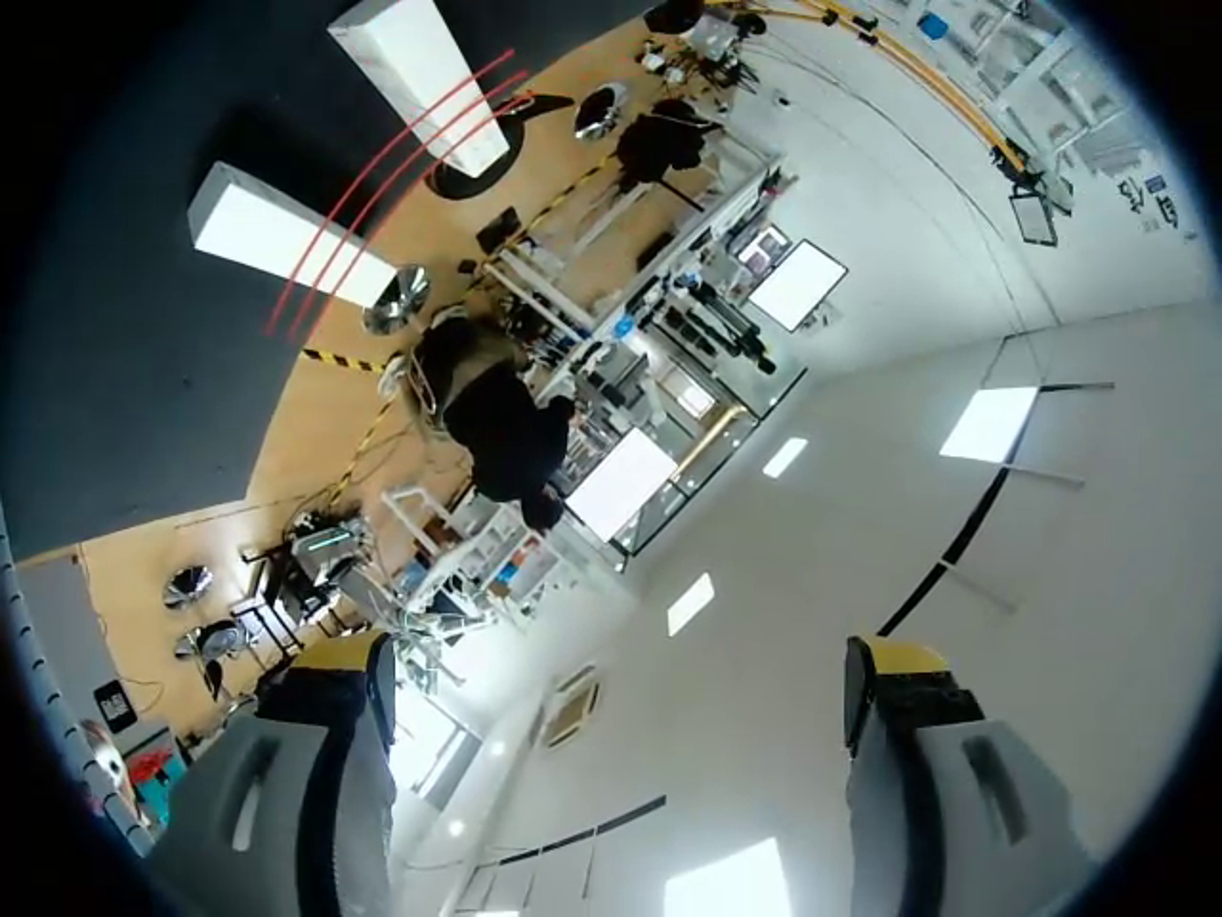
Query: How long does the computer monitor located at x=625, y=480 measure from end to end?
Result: 60.9 cm
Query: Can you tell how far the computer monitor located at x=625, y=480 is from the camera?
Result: 227.3 cm
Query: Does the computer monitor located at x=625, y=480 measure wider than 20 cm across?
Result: yes
